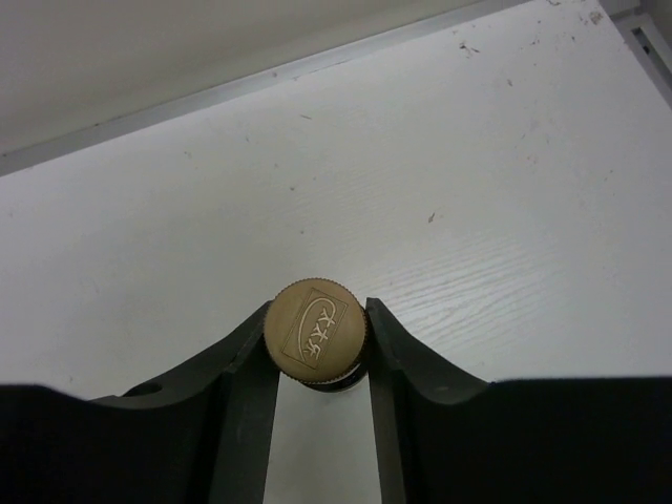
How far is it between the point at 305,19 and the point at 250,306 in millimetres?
215

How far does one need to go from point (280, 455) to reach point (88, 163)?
0.804 feet

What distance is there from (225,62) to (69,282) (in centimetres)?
19.6

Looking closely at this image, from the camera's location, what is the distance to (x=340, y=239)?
27.3cm

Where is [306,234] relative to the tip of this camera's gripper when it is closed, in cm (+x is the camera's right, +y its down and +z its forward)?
(-1.6, -3.3, 12.6)

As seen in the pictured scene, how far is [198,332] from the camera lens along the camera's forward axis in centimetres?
26.2

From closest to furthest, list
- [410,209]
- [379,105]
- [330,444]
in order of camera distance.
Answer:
[330,444]
[410,209]
[379,105]

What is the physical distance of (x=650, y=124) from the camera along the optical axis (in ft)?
0.929

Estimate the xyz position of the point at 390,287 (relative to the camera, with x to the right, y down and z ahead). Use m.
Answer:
(0.033, 0.020, 0.262)

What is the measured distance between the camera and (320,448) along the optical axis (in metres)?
0.239

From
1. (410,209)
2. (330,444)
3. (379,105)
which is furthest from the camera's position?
(379,105)

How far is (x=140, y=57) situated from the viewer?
0.950 feet

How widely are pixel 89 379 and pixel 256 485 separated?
0.210 m

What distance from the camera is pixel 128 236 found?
28.2cm

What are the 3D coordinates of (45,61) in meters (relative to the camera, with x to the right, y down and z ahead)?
(-0.193, -0.128, 0.269)

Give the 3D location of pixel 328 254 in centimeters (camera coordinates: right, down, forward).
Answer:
(-0.6, -0.1, 27.1)

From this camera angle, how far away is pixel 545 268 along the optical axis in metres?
0.260

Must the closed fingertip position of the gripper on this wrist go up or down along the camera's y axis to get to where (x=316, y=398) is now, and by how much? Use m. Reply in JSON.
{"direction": "down", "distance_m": 0.066}

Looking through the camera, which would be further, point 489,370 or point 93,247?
point 93,247

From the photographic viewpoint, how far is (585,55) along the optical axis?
0.301m

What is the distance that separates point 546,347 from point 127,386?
0.258 m

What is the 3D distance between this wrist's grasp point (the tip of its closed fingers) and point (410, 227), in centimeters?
13.9

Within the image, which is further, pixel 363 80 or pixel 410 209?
pixel 363 80

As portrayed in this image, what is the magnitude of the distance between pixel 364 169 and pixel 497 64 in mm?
130

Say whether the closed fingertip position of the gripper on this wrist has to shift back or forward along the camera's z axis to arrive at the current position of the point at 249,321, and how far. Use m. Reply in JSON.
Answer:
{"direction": "back", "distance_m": 0.031}

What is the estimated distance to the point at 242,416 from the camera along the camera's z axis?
85mm

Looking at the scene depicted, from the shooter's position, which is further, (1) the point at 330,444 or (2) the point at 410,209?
(2) the point at 410,209
